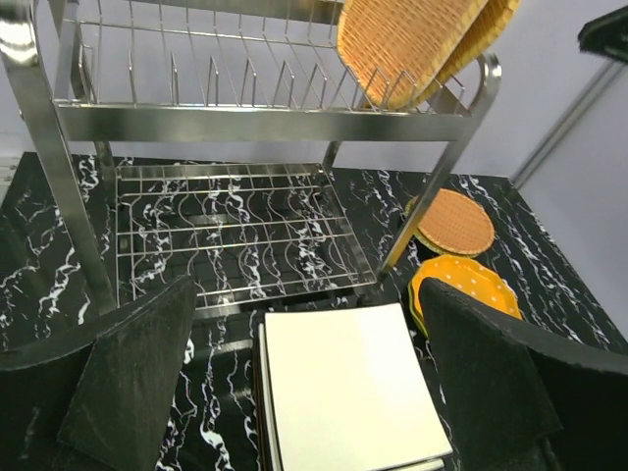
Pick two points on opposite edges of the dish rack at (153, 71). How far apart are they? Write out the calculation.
Physical span ≈ 39.1 cm
Edges: (39, 157), (458, 157)
Span in the image = 458 - 39 = 419 px
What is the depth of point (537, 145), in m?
0.945
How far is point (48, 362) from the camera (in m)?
0.067
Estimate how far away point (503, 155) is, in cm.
95.7
